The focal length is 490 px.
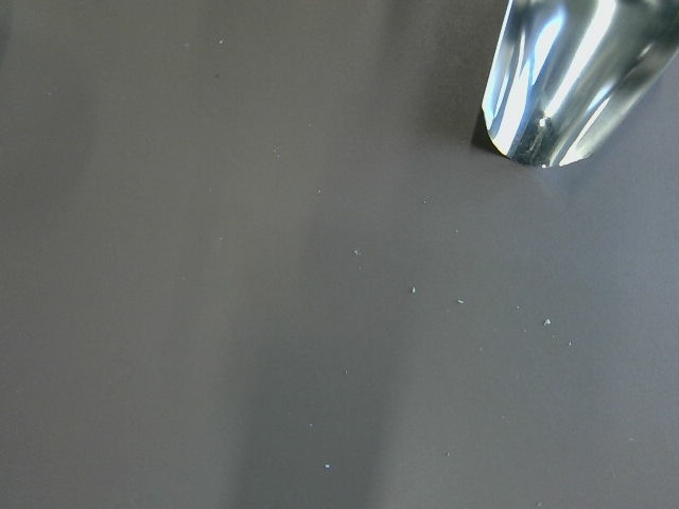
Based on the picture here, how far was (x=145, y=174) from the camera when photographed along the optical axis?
331mm

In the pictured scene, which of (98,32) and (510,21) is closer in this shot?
(510,21)

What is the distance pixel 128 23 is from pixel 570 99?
29.4 cm

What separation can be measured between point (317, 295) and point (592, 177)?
182mm

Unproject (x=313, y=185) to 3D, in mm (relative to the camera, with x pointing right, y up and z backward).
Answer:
(-18, 44, -317)

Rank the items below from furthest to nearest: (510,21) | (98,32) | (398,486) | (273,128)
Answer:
(98,32)
(273,128)
(398,486)
(510,21)

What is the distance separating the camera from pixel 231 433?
0.31 metres

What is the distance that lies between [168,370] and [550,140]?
276 mm

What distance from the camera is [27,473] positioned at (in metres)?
0.33

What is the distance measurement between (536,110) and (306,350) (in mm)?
200

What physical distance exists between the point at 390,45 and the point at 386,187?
3.65 inches

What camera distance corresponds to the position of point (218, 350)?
12.49 inches

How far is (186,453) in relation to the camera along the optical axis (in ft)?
1.03

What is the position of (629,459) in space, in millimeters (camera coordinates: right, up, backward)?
(167, -120, -283)

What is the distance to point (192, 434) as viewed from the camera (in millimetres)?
316

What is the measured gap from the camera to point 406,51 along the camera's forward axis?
315 millimetres

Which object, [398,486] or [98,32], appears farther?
[98,32]

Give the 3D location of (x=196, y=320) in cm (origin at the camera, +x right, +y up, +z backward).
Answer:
(-9.4, -4.4, -32.0)

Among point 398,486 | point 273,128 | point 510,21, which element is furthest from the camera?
point 273,128

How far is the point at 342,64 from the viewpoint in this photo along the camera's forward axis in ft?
1.05

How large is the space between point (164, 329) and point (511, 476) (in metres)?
0.23

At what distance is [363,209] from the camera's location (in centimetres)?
31.2

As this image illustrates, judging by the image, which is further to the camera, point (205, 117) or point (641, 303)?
point (205, 117)
